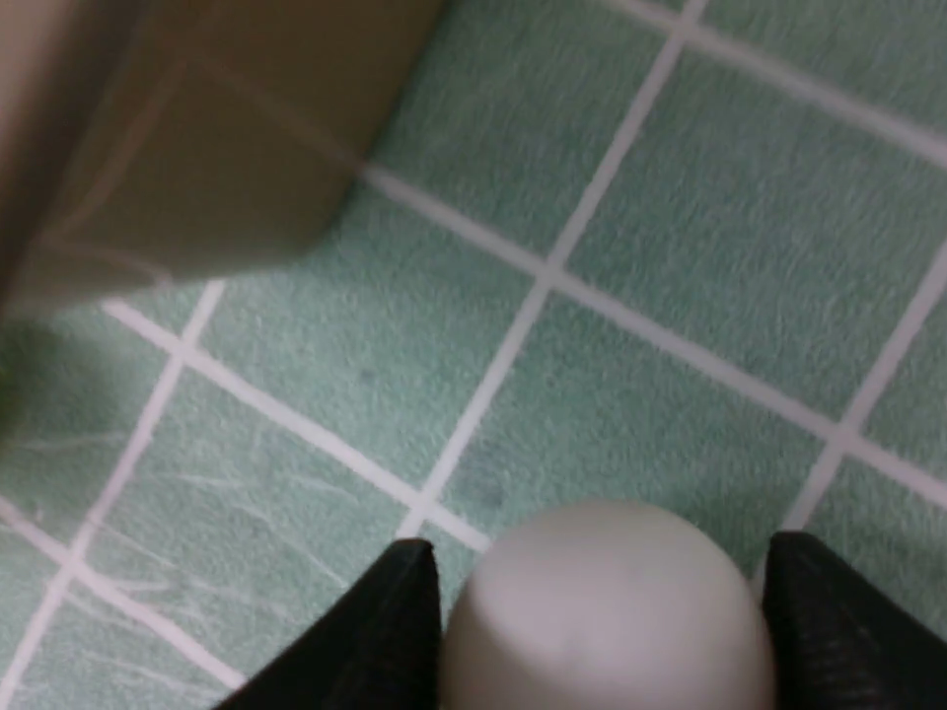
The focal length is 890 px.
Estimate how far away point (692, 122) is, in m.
0.129
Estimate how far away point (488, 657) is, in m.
0.095
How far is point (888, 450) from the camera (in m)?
0.122
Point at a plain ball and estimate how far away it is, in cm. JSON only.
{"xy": [609, 622], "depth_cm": 9.2}
